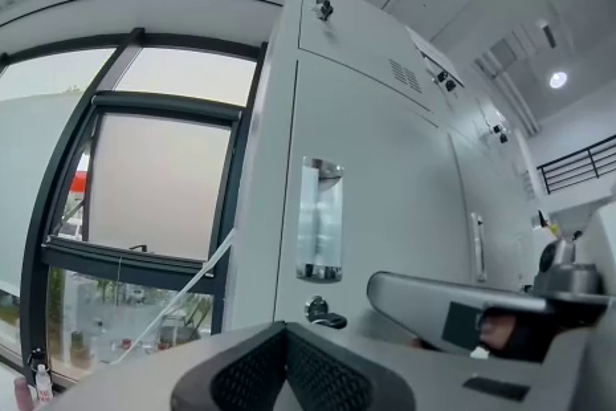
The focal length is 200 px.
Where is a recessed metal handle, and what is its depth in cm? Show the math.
Pixel: (319, 219)
Edge pixels: (319, 159), (319, 281)
Apparent size = 281 - 159 = 122 px
Physical size ~ 11.1 cm
Distance = focal length * physical size / apparent size = 200 * 11.1 / 122 = 18.2 cm
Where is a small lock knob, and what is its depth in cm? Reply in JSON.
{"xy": [319, 312], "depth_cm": 15.0}
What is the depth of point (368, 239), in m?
0.18
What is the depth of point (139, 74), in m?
0.97
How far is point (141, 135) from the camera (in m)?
0.91
